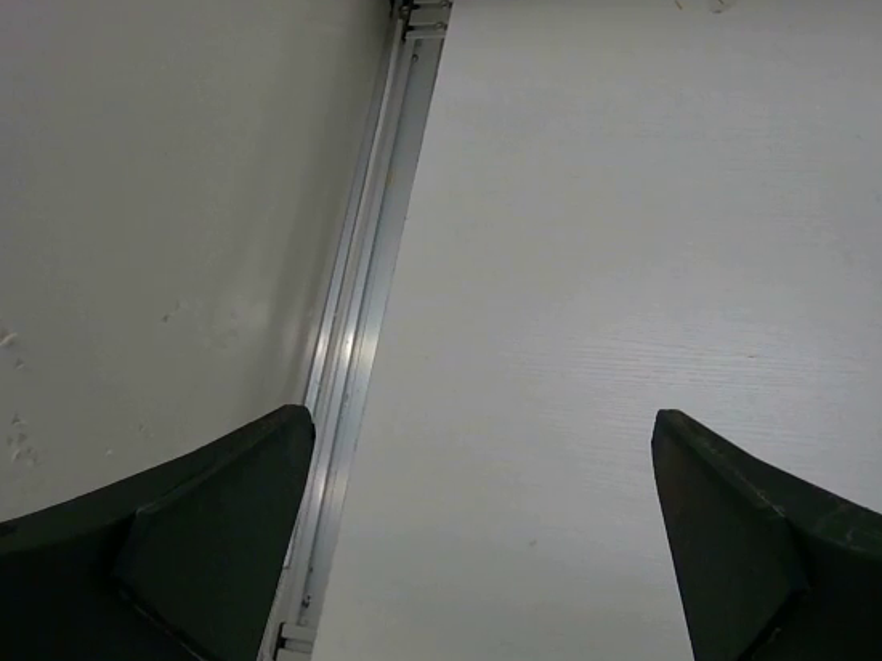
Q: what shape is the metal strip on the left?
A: it's long, narrow and straight, with grooves running along its length.
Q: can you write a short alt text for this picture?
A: two dark gripper fingers over a plain white surface, with a metal rail running along its left side.
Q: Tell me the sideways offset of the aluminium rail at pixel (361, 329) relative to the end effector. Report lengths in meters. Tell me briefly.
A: Approximately 0.120 metres left.
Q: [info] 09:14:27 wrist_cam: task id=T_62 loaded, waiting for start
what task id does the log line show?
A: the task id is T_62.
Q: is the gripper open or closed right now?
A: it's open, with a wide gap between the two fingers.
